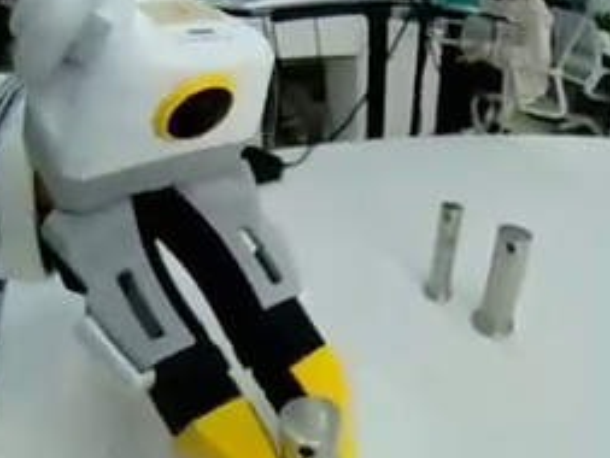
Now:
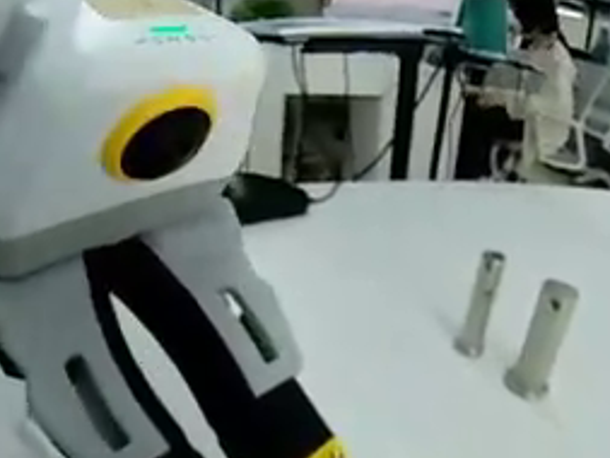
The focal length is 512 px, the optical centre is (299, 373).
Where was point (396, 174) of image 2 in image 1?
[373, 131]
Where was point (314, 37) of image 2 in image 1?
[281, 7]
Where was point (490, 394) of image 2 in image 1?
[458, 334]
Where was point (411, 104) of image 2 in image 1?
[383, 62]
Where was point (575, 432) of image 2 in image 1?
[539, 366]
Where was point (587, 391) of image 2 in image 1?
[552, 328]
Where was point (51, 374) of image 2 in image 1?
moved
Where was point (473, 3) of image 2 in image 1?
out of view
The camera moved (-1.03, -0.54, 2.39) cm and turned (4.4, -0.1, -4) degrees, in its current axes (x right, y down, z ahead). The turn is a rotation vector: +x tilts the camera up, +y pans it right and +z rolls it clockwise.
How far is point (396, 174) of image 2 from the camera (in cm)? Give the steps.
Match in image 1: (373, 131)
Lens distortion: too large to triangulate
Estimated depth ≈ 86.1 cm
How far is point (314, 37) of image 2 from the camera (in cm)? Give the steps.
Match in image 1: (281, 7)
Lens distortion: too large to triangulate
Estimated depth ≈ 47.0 cm
